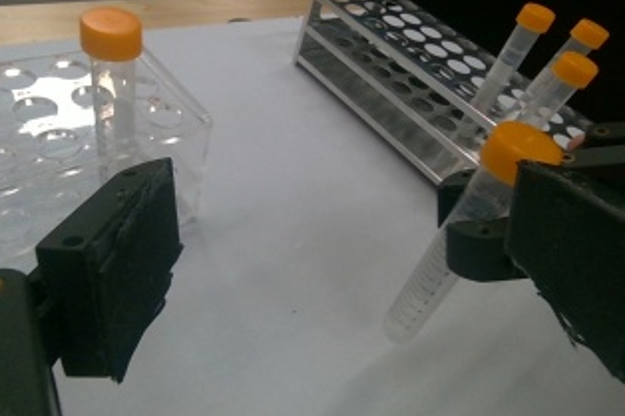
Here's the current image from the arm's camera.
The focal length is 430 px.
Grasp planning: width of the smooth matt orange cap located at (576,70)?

2.1 centimeters

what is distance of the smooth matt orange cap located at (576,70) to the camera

23.8 centimeters

